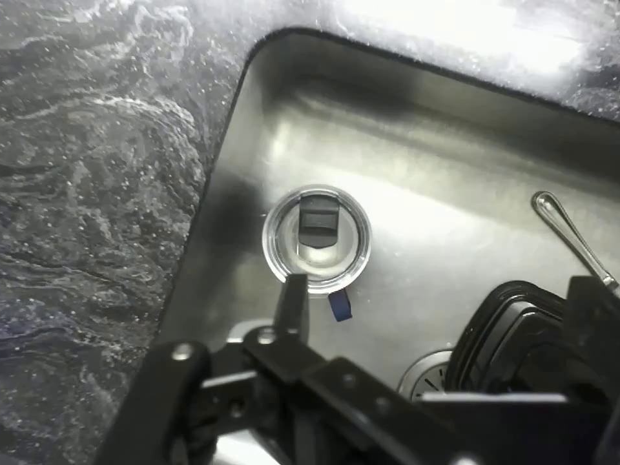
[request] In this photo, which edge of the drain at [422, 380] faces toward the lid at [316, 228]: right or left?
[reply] Left
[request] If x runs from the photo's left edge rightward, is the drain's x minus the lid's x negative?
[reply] No
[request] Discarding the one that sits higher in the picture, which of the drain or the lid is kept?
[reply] The drain
